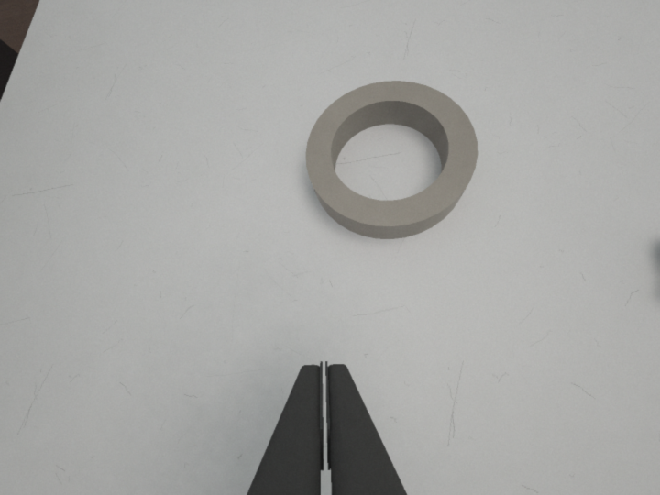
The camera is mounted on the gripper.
### Estimate the real-world distance between the spot at pixel <61, 126> and the spot at pixel <370, 324>.
About 33.3 centimetres

### What's the depth of the spot at pixel <4, 450> in this frame?
About 20.1 centimetres

### How far is the spot at pixel <61, 126> from where the picture was taken?
About 28.5 centimetres

### I want to know how far the spot at pixel <417, 68> is from the camera.
About 24.6 centimetres

### Checking: how far is the spot at pixel <417, 68> from the spot at pixel <420, 122>?
About 6.1 centimetres

### How far is the spot at pixel <91, 258> away from the spot at pixel <245, 484>?
About 19.7 centimetres

### How far into the scene is the spot at pixel <245, 484>, counting from the camera?
About 17.5 centimetres

### Looking at this photo, is the spot at pixel <370, 324> or the spot at pixel <91, 258> farther from where the picture was taken?
The spot at pixel <91, 258>

